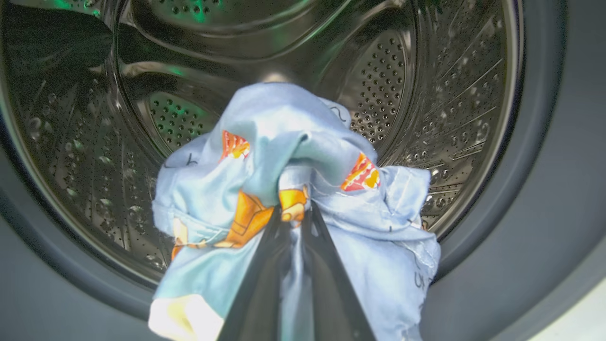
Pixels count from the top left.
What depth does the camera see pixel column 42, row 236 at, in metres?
0.132 metres
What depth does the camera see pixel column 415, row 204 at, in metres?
0.110 metres
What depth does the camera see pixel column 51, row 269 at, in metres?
0.131 metres
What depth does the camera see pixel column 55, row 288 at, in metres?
0.127 metres
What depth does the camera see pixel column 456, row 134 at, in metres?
0.296 metres
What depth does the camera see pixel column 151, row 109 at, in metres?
0.366 metres
